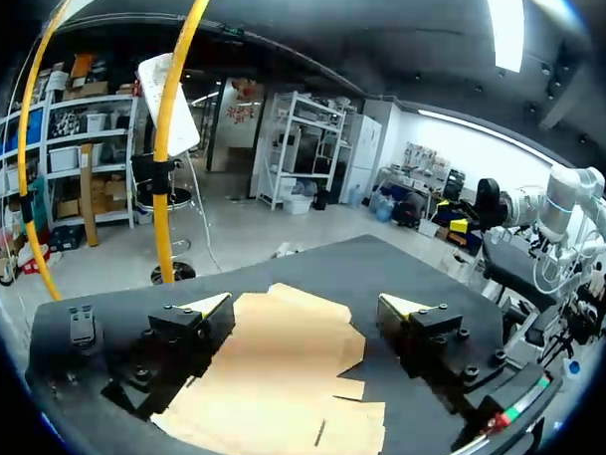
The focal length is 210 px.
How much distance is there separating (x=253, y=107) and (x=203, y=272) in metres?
2.750

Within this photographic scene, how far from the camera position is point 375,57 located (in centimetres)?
283.0

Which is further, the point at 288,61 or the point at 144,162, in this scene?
the point at 288,61

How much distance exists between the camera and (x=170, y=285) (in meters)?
0.374

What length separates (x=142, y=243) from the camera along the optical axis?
161.3cm

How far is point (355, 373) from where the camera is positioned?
277 mm

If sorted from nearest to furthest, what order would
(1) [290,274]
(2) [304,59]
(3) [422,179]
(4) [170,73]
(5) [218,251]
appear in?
(4) [170,73] → (1) [290,274] → (5) [218,251] → (2) [304,59] → (3) [422,179]

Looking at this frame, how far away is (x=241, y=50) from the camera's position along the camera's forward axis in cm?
263.3

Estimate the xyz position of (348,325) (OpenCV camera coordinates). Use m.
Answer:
(0.091, 0.197, 0.384)

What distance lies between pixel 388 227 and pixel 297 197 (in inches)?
67.19

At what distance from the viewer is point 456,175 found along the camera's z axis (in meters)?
3.359

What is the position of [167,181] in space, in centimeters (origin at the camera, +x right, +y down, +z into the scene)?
(-31.0, -10.2, 40.0)

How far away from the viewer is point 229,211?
9.076 feet

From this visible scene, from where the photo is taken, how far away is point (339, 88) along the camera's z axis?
401.2 centimetres

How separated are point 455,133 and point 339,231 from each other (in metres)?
3.738

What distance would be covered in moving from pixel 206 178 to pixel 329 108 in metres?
2.795

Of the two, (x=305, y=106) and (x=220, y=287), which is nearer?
(x=220, y=287)

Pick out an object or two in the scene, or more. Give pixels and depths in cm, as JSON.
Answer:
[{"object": "cardboard box", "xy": [285, 386], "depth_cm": 24.1}]
